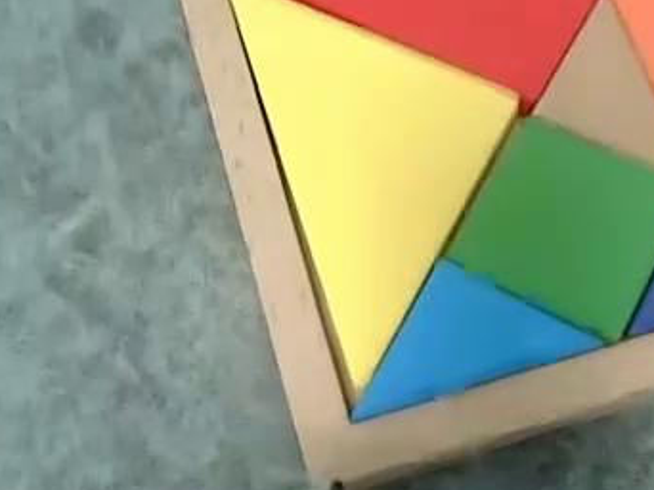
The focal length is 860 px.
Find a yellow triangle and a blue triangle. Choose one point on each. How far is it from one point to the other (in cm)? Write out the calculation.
Yellow triangle: at (389, 134), depth ≈ 17.1 cm
Blue triangle: at (465, 335), depth ≈ 16.0 cm
Gap in the image plane ≈ 4.3 cm
Depth gap = 17.1 - 16.0 = 1.1 cm
Total distance = √(gap in the image plane² + depth gap²) = √(4.3² + 1.1²) = 4.4 cm
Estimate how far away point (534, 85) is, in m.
0.173
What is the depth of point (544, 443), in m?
0.159
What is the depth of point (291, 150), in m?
0.170
